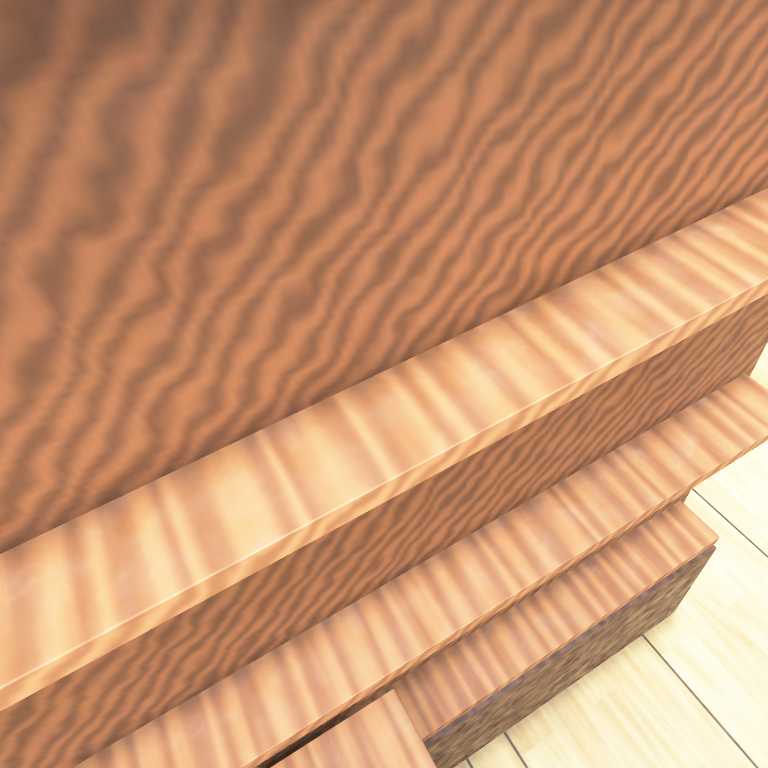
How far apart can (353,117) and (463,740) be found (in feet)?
4.640

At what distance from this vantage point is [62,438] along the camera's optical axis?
0.474m

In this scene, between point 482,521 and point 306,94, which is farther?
point 482,521

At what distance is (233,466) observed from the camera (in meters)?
0.555

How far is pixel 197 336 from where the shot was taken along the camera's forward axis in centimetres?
47.7

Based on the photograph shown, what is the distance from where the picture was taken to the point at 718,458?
1.033 meters

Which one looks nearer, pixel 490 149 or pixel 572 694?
pixel 490 149

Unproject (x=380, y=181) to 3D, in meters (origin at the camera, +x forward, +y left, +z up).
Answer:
(0.472, 0.003, 0.155)

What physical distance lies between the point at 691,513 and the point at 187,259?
1.398 meters

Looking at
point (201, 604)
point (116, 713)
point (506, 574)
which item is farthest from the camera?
point (506, 574)

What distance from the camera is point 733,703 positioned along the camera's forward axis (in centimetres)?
160.9

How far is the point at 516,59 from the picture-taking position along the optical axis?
0.464m

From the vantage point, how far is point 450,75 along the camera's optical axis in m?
0.444

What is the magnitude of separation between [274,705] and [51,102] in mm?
777

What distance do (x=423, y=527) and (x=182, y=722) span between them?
0.418 metres

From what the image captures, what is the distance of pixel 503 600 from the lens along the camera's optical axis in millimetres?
906

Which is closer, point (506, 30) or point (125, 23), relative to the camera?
point (125, 23)

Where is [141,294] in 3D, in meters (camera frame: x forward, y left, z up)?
(0.431, 0.170, 0.063)

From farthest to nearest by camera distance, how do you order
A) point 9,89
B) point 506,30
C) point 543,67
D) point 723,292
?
point 723,292 > point 543,67 > point 506,30 > point 9,89

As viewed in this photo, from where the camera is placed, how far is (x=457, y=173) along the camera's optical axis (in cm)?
50.5

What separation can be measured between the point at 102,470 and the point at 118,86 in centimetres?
30.6

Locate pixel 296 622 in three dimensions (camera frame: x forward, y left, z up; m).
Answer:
(0.870, 0.124, -0.337)

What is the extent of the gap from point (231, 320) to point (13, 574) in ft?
0.902
